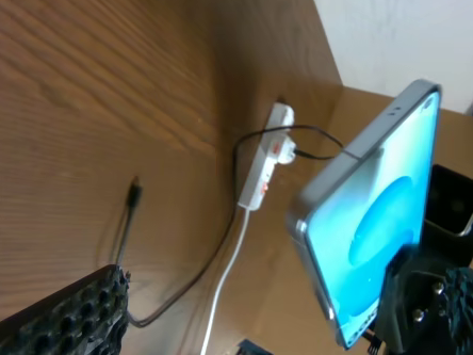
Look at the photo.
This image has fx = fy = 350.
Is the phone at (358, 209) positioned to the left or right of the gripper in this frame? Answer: right
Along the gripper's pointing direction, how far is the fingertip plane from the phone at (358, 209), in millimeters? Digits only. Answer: 25
